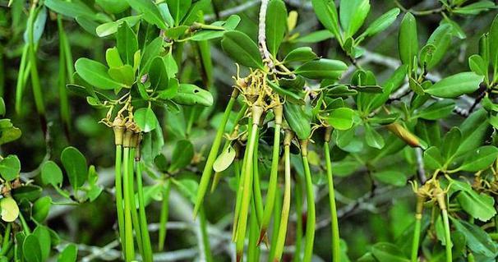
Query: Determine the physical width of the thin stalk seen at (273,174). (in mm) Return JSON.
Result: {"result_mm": 9}
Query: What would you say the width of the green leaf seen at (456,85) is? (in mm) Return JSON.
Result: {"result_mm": 28}
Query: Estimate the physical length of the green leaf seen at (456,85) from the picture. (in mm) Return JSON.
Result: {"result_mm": 75}
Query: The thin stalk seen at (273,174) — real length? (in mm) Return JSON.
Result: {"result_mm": 152}
